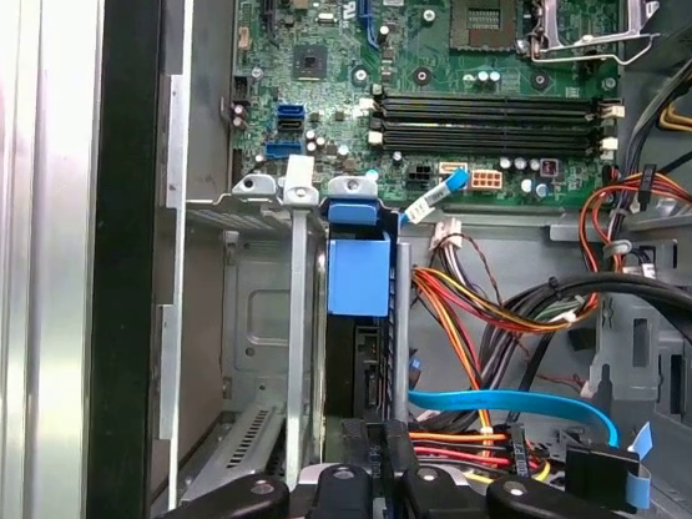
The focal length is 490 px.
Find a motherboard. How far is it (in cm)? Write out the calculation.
Location: (383, 65)
Opposite edges: (233, 79), (617, 79)
Apparent size = 617 - 233 = 384 px
Real size: about 24.4 cm
Distance from the camera = focal length * real size / apparent size = 490 * 24.4 / 384 = 31.1 cm
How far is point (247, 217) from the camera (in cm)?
23.7
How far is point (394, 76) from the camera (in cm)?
31.5
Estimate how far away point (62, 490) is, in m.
0.334
